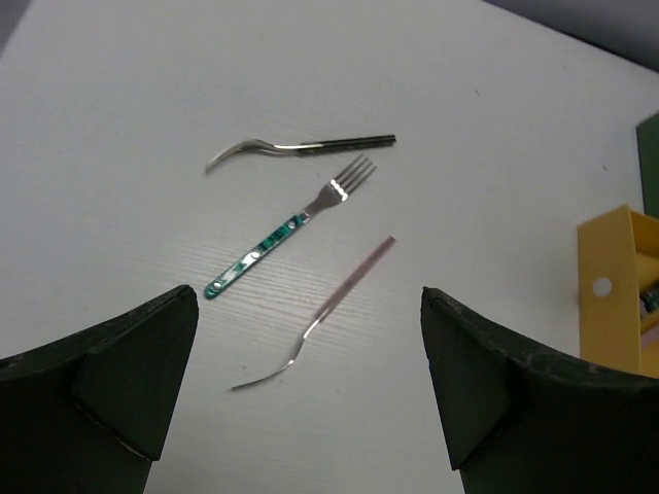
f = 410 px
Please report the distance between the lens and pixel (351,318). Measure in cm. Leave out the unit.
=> 39.4
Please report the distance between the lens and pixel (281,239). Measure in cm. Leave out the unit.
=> 39.0
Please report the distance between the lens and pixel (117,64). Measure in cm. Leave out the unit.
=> 40.9
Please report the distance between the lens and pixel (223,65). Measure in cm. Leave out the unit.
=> 44.0
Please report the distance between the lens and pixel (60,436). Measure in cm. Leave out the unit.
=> 7.3
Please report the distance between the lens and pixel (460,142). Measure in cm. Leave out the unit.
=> 49.3
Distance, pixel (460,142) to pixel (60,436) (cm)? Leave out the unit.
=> 50.1
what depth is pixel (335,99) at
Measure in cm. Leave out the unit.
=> 46.4
